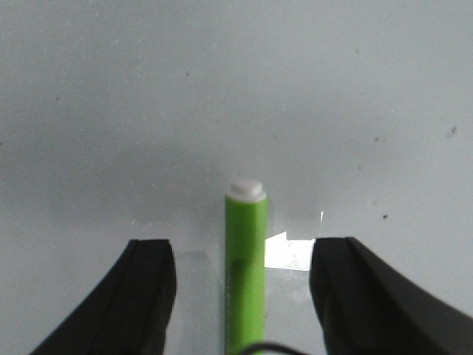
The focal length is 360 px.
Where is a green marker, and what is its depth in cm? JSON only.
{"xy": [247, 199], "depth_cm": 13.8}
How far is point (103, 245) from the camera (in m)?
0.149
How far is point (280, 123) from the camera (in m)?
0.143
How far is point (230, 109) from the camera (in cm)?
14.1
